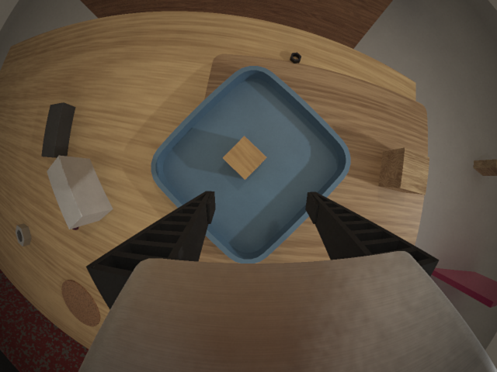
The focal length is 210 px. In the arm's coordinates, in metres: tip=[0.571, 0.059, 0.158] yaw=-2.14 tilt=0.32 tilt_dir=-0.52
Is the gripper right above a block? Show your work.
Block: at (57, 130)
Going straight down, the gripper lands at: (257, 192)
Gap right in the picture ≈ -0.285 m
Gap up in the picture ≈ 0.086 m
Picture right, in the arm's axes = (cos(yaw), sin(yaw)) = (cos(-2.14), sin(-2.14)) = (-0.539, -0.842)
Picture up, in the arm's axes = (-sin(yaw), cos(yaw)) = (0.842, -0.539)
Move = gap right × picture right + gap up × picture up = -0.285 × (-0.539, -0.842) + 0.086 × (0.842, -0.539) = (0.226, 0.194) m
Target = tip + move = (0.571, 0.059) + (0.226, 0.194) = (0.797, 0.253) m
Distance to move = √(0.226² + 0.194²) = 0.298 m
Lined up (within 0.02 m)? 0.298 ≥ 0.02, so no
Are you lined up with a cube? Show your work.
Cube: at (245, 157)
Going straight down, the gripper lands at: (257, 192)
Gap right in the picture ≈ -0.013 m
Gap up in the picture ≈ 0.035 m
Picture right, in the arm's axes = (cos(yaw), sin(yaw)) = (cos(-2.14), sin(-2.14)) = (-0.539, -0.842)
Picture up, in the arm's axes = (-sin(yaw), cos(yaw)) = (0.842, -0.539)
Move = gap right × picture right + gap up × picture up = -0.013 × (-0.539, -0.842) + 0.035 × (0.842, -0.539) = (0.036, -0.008) m
Target = tip + move = (0.571, 0.059) + (0.036, -0.008) = (0.607, 0.051) m
Distance to move = √(0.036² + (-0.008)²) = 0.037 m
Lined up (within 0.02 m)? 0.037 ≥ 0.02, so no
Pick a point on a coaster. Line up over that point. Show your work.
Coaster: at (80, 303)
Going straight down, the gripper lands at: (257, 192)
Gap right in the picture ≈ -0.302 m
Gap up in the picture ≈ -0.202 m
Picture right, in the arm's axes = (cos(yaw), sin(yaw)) = (cos(-2.14), sin(-2.14)) = (-0.539, -0.842)
Picture up, in the arm's axes = (-sin(yaw), cos(yaw)) = (0.842, -0.539)
Move = gap right × picture right + gap up × picture up = -0.302 × (-0.539, -0.842) + (-0.202) × (0.842, -0.539) = (-0.007, 0.363) m
Target = tip + move = (0.571, 0.059) + (-0.007, 0.363) = (0.564, 0.422) m
Distance to move = √((-0.007)² + 0.363²) = 0.363 m
Lined up to begin with (within 0.02 m)? 0.363 ≥ 0.02, so no
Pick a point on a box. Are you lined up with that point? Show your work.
Box: at (78, 191)
Going straight down, the gripper lands at: (257, 192)
Gap right in the picture ≈ -0.205 m
Gap up in the picture ≈ 0.002 m
Picture right, in the arm's axes = (cos(yaw), sin(yaw)) = (cos(-2.14), sin(-2.14)) = (-0.539, -0.842)
Picture up, in the arm's axes = (-sin(yaw), cos(yaw)) = (0.842, -0.539)
Move = gap right × picture right + gap up × picture up = -0.205 × (-0.539, -0.842) + 0.002 × (0.842, -0.539) = (0.112, 0.172) m
Target = tip + move = (0.571, 0.059) + (0.112, 0.172) = (0.683, 0.231) m
Distance to move = √(0.112² + 0.172²) = 0.205 m
Lined up (within 0.02 m)? 0.205 ≥ 0.02, so no
